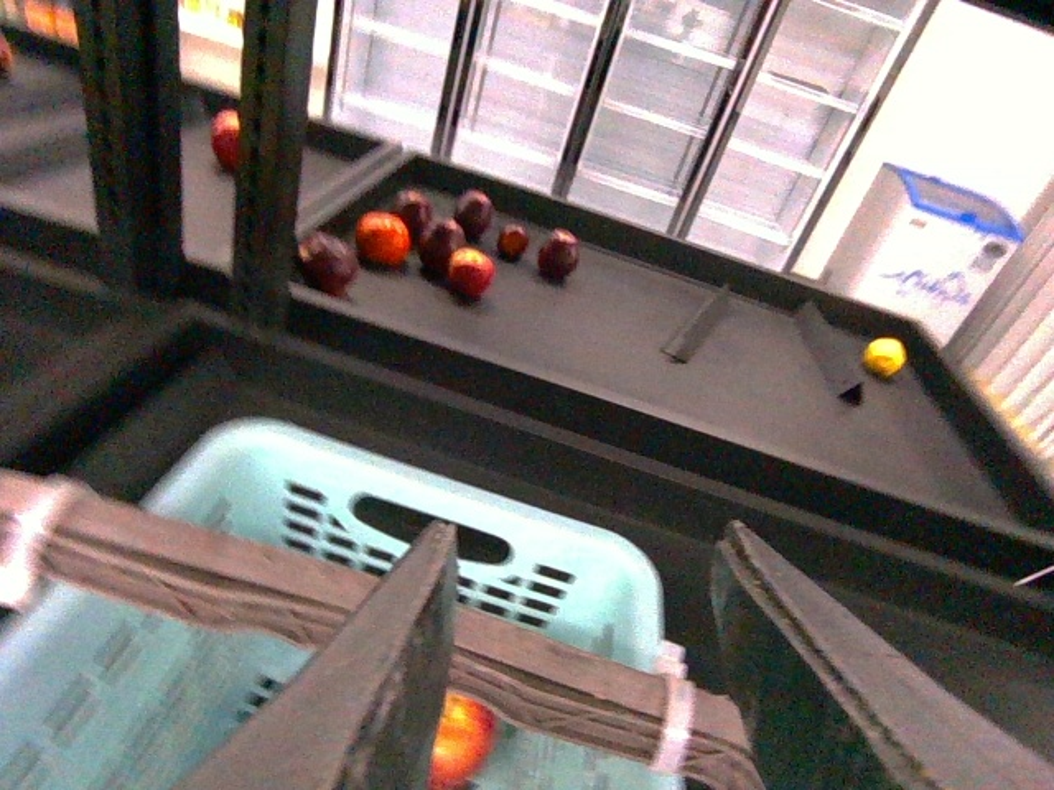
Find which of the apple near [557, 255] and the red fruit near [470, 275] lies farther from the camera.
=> The apple
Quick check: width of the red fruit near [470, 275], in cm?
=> 7.2cm
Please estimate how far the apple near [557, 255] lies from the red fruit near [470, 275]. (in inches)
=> 9.0in
